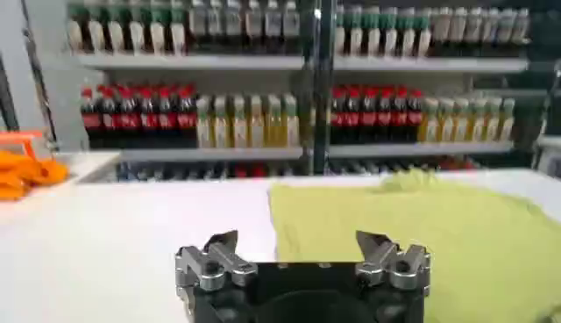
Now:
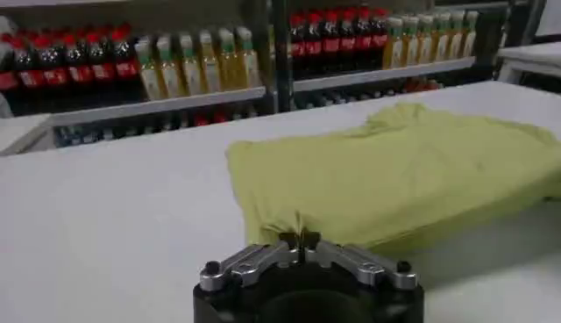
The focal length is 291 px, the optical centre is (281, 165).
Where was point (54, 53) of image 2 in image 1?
[133, 103]
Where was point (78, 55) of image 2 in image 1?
[150, 106]
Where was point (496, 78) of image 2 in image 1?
[536, 166]
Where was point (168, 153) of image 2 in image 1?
[211, 198]
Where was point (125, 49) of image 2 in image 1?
[188, 104]
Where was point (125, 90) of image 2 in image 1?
[182, 138]
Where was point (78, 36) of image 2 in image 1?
[153, 91]
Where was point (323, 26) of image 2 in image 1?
[362, 101]
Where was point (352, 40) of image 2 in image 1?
[388, 115]
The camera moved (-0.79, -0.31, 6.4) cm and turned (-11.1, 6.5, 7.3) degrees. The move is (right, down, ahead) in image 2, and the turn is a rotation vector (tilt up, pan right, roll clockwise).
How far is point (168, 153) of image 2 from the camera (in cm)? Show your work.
Match in image 1: (211, 198)
Lens distortion: small
Corrected for the turn = (211, 198) rotated by (11.1, -6.5, -7.3) degrees = (177, 153)
Parallax in x = 177 - 168 = 9 px, too small to triangulate
Depth by eye ~ 50.5 cm
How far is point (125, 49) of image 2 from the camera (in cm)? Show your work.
Match in image 1: (188, 104)
Lens distortion: small
Corrected for the turn = (188, 104) rotated by (11.1, -6.5, -7.3) degrees = (131, 54)
Parallax in x = 131 - 125 = 6 px, too small to triangulate
Depth by eye ~ 95.7 cm
